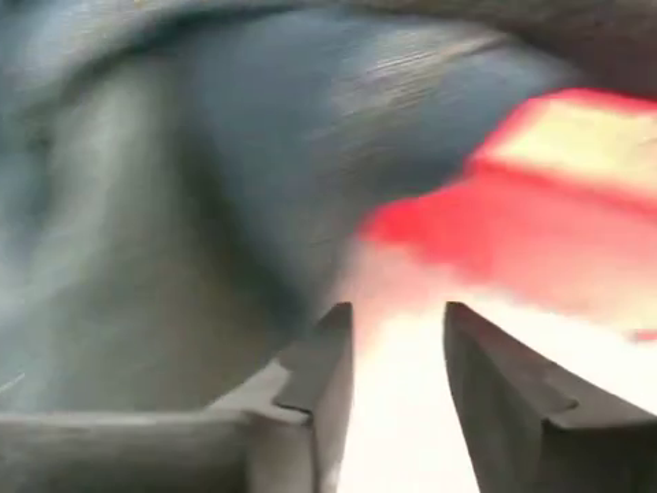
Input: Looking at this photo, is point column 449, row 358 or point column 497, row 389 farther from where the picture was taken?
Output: point column 449, row 358
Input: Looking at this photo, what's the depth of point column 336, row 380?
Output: 0.072 m
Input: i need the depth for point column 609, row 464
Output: 0.044 m
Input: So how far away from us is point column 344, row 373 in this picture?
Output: 0.080 m
